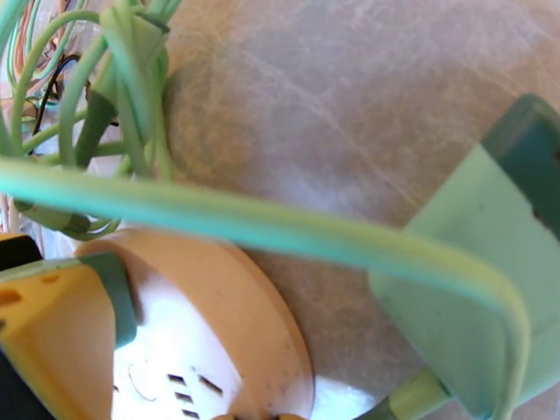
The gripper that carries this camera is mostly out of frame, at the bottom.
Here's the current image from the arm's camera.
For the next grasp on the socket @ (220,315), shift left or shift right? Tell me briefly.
Measured against the claw, the socket @ (220,315) lies left.
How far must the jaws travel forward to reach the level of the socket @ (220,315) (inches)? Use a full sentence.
In the gripper's forward direction, the gap from the tips to the socket @ (220,315) measures 0.4 in.
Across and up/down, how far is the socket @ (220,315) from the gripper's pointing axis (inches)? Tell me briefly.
The gripper should go 0.4 in left and 1.0 in up.
